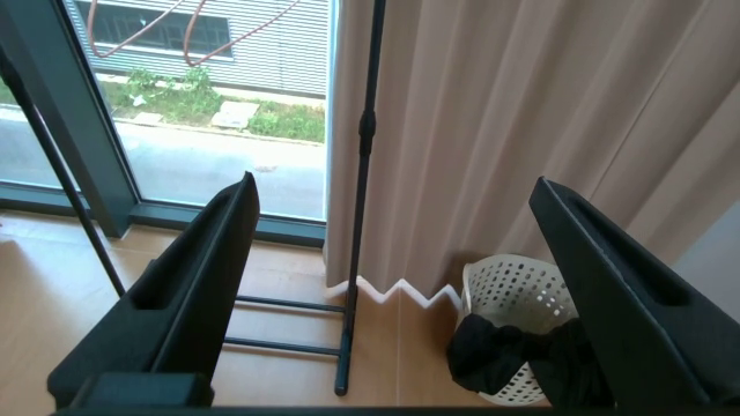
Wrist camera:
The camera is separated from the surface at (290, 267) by 1.47 meters.
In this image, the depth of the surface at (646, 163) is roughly 0.97 meters.
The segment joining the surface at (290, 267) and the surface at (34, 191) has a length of 1.14 meters.
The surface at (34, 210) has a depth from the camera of 1.54 meters.
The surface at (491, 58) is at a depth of 0.83 meters.
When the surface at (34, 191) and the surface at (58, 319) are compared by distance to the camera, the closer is the surface at (58, 319).
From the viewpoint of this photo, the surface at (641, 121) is 0.90 meters away.
